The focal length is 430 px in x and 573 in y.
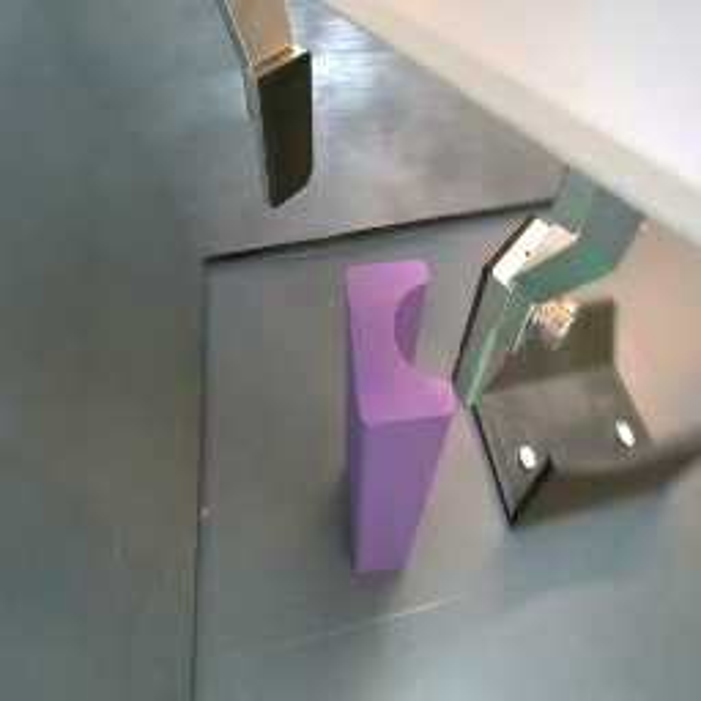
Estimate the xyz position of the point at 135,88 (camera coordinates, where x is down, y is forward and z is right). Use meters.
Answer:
(-0.171, 0.366, -0.178)

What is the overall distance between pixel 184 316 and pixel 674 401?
38.7 centimetres

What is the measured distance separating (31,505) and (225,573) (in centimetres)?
11.3

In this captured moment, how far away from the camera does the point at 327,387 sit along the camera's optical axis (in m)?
0.337

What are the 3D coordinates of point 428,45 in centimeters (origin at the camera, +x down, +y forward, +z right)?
(-3.9, 7.1, 1.4)

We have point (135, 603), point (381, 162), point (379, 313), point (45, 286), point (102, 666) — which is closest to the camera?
point (379, 313)

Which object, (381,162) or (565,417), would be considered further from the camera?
(381,162)

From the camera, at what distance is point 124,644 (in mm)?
221

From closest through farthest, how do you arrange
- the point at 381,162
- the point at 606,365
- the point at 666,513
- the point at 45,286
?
the point at 45,286, the point at 666,513, the point at 606,365, the point at 381,162

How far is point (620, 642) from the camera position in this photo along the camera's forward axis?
0.256 meters

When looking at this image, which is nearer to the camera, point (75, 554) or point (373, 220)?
point (75, 554)

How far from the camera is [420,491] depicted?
7.81 inches

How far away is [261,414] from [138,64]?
0.251 metres

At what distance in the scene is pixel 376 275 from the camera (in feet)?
0.607

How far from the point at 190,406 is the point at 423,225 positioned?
0.812ft

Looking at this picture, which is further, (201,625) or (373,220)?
(373,220)

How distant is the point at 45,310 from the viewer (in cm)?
25.5

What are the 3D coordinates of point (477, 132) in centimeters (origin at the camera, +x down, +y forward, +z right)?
(-15.5, 40.0, 12.7)

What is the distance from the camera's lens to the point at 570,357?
0.328 meters

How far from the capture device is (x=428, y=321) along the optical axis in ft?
1.197

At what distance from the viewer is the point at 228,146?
0.378 m

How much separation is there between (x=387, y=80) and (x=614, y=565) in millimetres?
338

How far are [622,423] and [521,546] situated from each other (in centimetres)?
11.0
